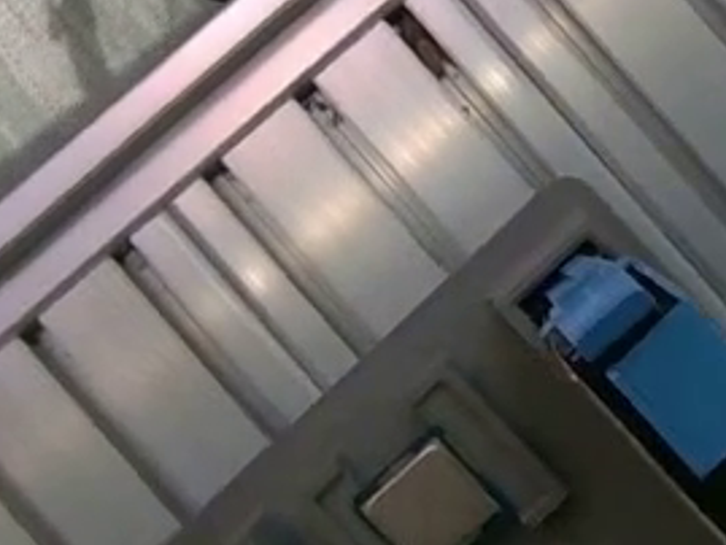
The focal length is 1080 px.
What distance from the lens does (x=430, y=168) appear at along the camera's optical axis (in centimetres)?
35.5

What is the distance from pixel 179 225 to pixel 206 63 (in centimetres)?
5.5

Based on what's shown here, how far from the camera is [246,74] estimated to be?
36.4 cm

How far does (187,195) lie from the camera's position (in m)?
0.366

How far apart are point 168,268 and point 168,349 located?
27 millimetres

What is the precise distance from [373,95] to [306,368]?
9.3 centimetres

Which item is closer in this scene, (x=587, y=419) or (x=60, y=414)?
(x=587, y=419)

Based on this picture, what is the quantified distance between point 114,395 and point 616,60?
0.656 ft

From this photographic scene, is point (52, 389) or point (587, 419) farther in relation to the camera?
point (52, 389)

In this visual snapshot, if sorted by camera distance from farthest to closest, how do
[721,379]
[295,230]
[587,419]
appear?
[295,230]
[587,419]
[721,379]

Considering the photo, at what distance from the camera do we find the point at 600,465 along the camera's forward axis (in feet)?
1.114

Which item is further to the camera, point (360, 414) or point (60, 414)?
point (60, 414)

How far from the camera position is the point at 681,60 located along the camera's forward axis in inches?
13.55

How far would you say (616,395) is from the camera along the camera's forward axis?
19.4cm

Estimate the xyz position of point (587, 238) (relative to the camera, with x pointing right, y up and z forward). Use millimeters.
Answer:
(67, 10, 315)

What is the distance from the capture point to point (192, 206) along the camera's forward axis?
1.201ft

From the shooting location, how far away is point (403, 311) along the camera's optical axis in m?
0.357

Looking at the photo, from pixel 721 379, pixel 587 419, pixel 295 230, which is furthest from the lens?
pixel 295 230

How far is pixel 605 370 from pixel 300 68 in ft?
0.650

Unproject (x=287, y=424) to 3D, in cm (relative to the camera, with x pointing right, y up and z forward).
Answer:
(-2.4, -5.0, 36.4)

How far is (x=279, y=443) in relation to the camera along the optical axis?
357 millimetres

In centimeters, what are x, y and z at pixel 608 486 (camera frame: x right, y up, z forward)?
(7.8, -6.8, 34.0)

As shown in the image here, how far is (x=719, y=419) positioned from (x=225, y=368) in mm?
208
